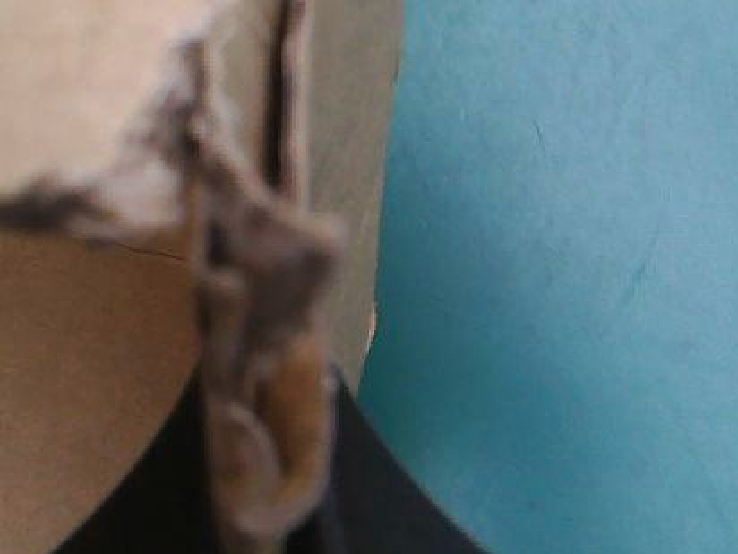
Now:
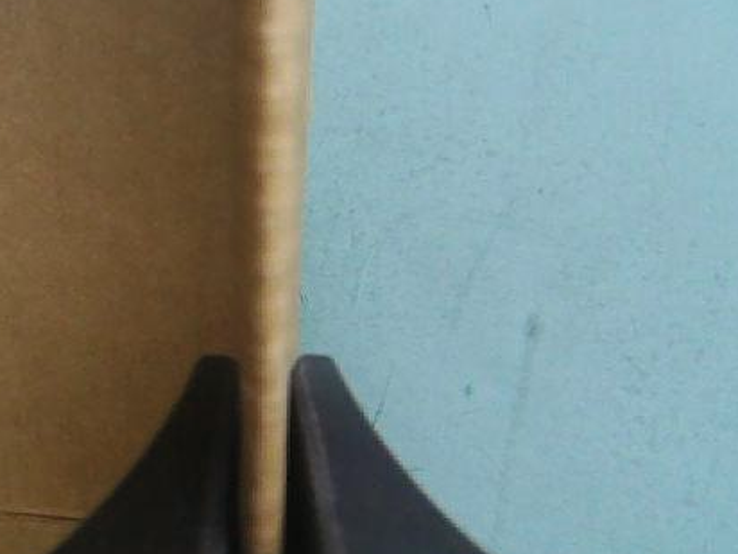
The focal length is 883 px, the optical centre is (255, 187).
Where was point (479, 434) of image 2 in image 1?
out of view
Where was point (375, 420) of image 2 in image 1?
[626, 285]
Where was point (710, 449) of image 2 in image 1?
out of view
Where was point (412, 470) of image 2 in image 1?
[677, 350]
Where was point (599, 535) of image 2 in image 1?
out of view
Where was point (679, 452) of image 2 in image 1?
out of view
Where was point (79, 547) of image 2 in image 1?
on the gripper
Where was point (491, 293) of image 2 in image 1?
out of view
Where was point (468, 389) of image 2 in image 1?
out of view
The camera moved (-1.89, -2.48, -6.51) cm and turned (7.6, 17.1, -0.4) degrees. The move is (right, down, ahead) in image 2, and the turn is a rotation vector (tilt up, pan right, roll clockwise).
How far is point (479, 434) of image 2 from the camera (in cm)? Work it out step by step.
Match in image 1: out of view, so can't triangulate
Depth by eye ~ 35.8 cm
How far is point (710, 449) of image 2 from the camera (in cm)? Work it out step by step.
Match in image 1: out of view, so can't triangulate
Depth by eye ~ 35.9 cm
